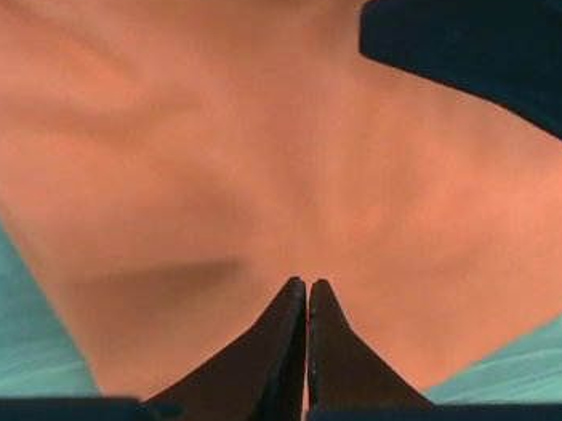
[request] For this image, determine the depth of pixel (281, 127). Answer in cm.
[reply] approximately 15.8 centimeters
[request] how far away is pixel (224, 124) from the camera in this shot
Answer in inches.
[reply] approximately 6.0 inches
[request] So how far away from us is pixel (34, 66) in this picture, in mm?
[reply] approximately 135 millimeters
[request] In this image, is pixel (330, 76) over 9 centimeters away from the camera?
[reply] yep
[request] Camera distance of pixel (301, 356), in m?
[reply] approximately 0.096 meters
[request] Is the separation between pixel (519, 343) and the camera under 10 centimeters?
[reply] nope
